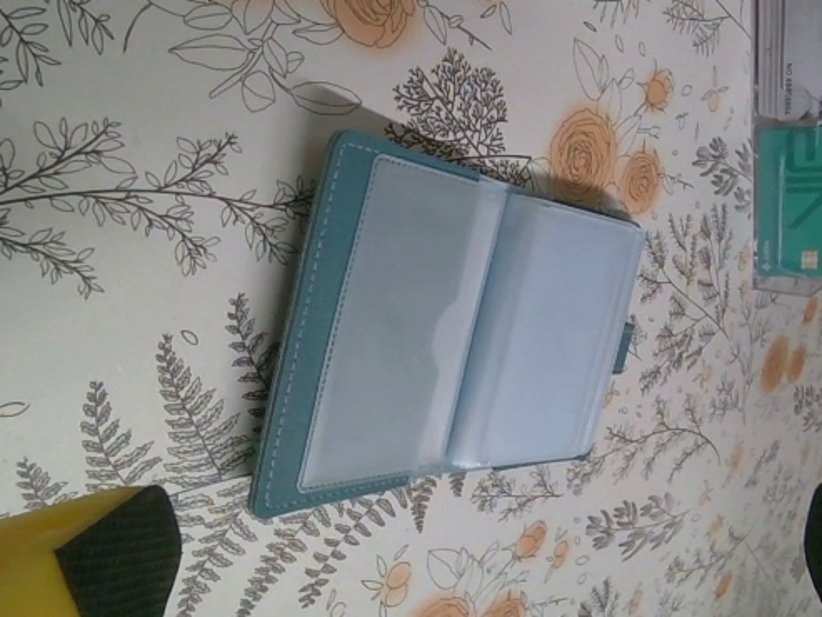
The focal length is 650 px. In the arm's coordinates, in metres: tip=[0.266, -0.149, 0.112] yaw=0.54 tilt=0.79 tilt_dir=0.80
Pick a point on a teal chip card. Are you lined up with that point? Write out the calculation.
Teal chip card: at (817, 170)
Where the gripper would land if it went straight down: (211, 340)
Error right in the picture ~ 0.296 m
Error up in the picture ~ 0.020 m
Picture right, in the arm's axes = (cos(yaw), sin(yaw)) = (cos(0.54), sin(0.54)) = (0.858, 0.514)
Picture up, in the arm's axes = (-sin(yaw), cos(yaw)) = (-0.514, 0.858)
Move = error right * picture right + error up * picture up = 0.296 * (0.858, 0.514) + 0.020 * (-0.514, 0.858) = (0.244, 0.169) m
Target = tip + move = (0.266, -0.149) + (0.244, 0.169) = (0.510, 0.020) m
Distance to move = sqrt(0.244**2 + 0.169**2) = 0.297 m
Lined up (within 0.02 m)? 0.297 >= 0.02, so no
